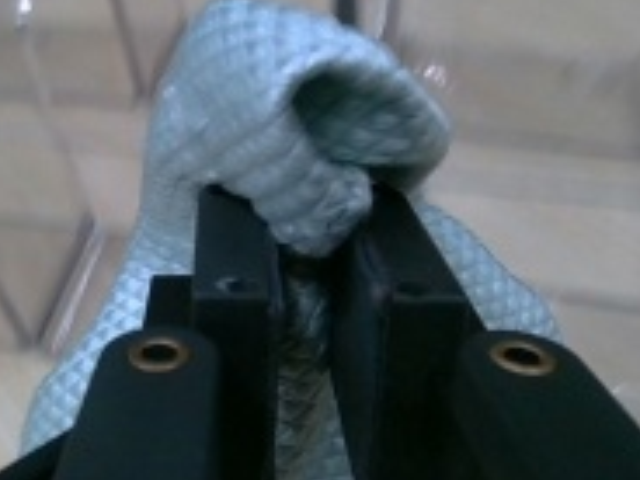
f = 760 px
Does point 165,22 appear closer to the camera than point 332,325 in this picture? Return a boolean.
Answer: false
Does point 273,436 appear closer to the camera than point 33,5 in this picture? Return a boolean.
Answer: true
Does point 266,109 appear closer to the camera than point 540,1 in this picture? Return a boolean.
Answer: true
Tell me how far into the scene point 429,266 sits, measured from the camera. (in centimeters)
Answer: about 8.1 centimeters
How far is point 165,22 away from point 33,5? (in centimeters)
Answer: about 6.0 centimeters
